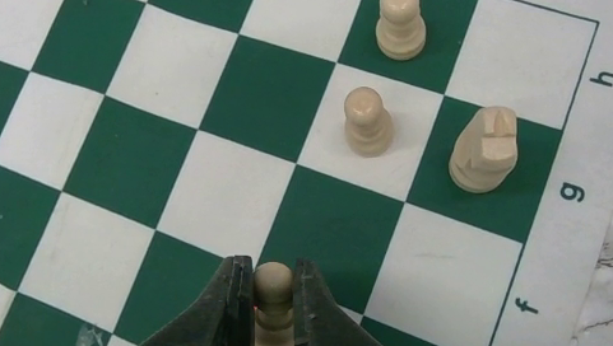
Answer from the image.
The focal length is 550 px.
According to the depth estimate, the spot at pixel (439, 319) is 0.163 m from the camera.
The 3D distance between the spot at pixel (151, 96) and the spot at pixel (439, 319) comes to 0.122 m.
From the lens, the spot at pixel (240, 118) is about 0.188 m away.
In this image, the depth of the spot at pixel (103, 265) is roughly 0.183 m.
